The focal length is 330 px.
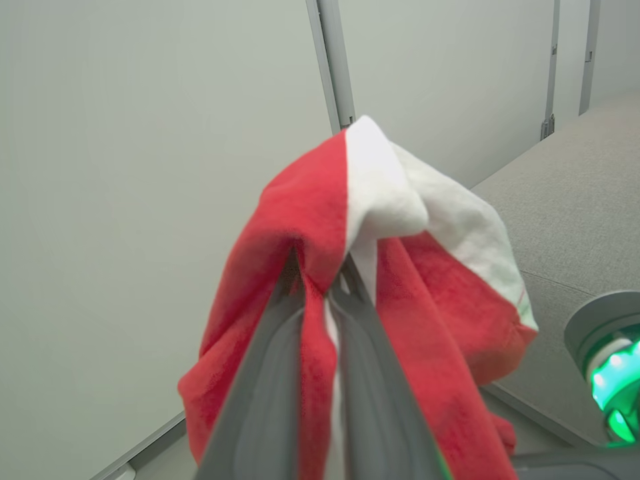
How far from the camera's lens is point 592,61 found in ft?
3.808

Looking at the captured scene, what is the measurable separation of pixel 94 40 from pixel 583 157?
2.743 ft

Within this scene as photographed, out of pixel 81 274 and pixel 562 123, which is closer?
pixel 81 274

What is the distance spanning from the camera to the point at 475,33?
90.1cm

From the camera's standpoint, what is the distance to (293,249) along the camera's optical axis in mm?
84

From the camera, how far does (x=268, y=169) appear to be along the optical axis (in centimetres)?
64.6

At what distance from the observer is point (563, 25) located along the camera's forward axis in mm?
1171

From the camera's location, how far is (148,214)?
1.767 feet

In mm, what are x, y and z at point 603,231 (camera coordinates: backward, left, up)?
(-412, -376, 12)

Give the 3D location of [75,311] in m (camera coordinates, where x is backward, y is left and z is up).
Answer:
(-0.515, 0.388, -0.114)

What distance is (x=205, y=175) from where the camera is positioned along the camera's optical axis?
576 mm

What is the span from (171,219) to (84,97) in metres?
0.217

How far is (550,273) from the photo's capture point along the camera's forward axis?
40.6 cm

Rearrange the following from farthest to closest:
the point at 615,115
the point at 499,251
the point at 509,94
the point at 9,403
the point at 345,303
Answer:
the point at 509,94 → the point at 615,115 → the point at 9,403 → the point at 499,251 → the point at 345,303

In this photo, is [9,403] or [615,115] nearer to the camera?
[9,403]

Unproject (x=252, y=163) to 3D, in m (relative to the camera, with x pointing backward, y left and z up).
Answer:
(-0.624, 0.130, 0.147)

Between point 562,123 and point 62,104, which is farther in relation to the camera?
point 562,123

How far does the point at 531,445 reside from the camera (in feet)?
1.691

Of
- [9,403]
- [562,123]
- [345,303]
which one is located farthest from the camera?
[562,123]

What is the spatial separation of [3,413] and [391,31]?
1.028 meters

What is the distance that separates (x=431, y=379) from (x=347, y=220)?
0.044 meters

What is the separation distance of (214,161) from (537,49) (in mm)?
1282

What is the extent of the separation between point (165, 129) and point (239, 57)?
18.0 centimetres
